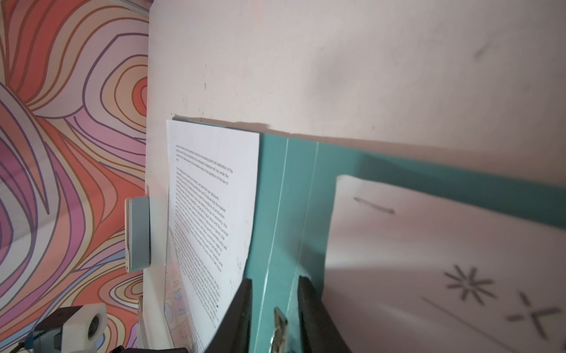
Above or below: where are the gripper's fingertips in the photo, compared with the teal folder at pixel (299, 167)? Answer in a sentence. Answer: The gripper's fingertips appear below the teal folder at pixel (299, 167) in the photo.
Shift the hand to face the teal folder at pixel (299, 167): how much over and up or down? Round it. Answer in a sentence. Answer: Jog 2 cm right and 5 cm up.
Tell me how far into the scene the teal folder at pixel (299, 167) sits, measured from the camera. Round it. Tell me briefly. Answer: Around 10 cm.
